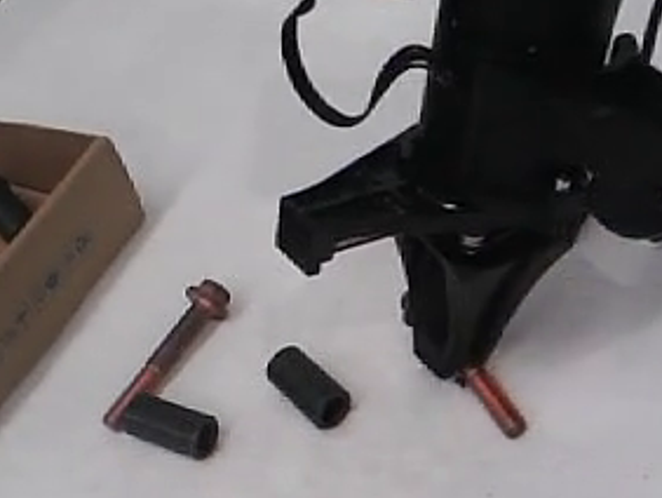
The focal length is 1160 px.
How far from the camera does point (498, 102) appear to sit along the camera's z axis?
1.092ft

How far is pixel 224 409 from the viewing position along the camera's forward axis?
1.559ft

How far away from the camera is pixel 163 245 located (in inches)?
21.48

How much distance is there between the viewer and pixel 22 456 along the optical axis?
0.48 m

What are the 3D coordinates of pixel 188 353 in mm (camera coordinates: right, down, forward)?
(-61, 45, 498)

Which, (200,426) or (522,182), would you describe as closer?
(522,182)

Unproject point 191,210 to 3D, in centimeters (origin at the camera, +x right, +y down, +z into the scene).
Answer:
(-6.6, -1.8, 55.8)

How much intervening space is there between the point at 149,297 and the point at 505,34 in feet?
0.83

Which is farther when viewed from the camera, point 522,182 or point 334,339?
point 334,339

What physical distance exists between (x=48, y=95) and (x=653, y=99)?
1.269 feet

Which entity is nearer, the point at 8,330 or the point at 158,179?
the point at 8,330

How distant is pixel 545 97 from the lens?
0.33 meters

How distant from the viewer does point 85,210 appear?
519 millimetres

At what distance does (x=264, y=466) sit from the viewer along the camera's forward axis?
1.486ft

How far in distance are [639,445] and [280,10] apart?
1.101ft

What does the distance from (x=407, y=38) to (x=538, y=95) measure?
292 millimetres

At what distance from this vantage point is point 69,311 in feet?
1.72

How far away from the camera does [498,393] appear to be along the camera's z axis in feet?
1.45

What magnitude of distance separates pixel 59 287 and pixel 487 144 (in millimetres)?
244

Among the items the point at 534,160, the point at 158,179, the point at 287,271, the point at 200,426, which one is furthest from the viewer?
the point at 158,179

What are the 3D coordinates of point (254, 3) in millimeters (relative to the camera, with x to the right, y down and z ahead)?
(-42, -136, 661)

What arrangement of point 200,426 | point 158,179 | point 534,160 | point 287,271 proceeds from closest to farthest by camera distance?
point 534,160 < point 200,426 < point 287,271 < point 158,179

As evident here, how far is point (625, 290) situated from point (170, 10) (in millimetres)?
325
